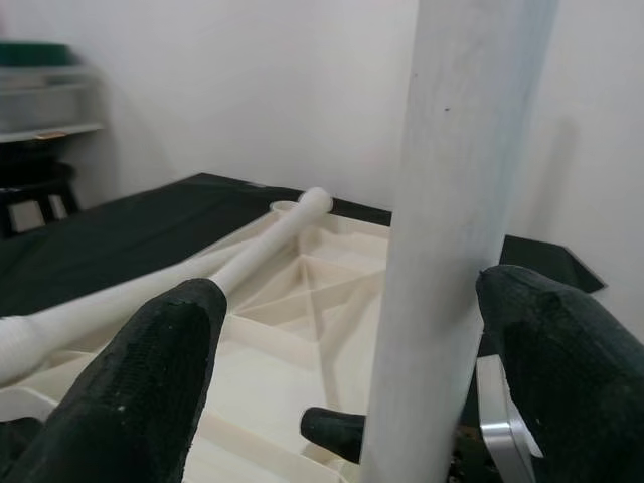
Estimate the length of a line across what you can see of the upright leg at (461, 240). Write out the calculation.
Physical size: about 2.8 cm
Edge pixels: (390, 232), (501, 246)
Size in the image = sqrt((501 - 390)^2 + (246 - 232)^2) = 112 px
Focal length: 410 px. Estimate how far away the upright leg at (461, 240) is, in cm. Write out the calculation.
Distance from the camera = focal length * physical size / size in the image = 410 * 2.8 / 112 = 10.2 cm
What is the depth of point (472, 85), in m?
0.086
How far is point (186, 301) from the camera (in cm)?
8.2
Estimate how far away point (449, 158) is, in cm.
9.3
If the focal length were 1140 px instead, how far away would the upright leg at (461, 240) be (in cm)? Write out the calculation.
Distance from the camera = focal length * physical size / size in the image = 1140 * 2.8 / 112 = 28.5 cm
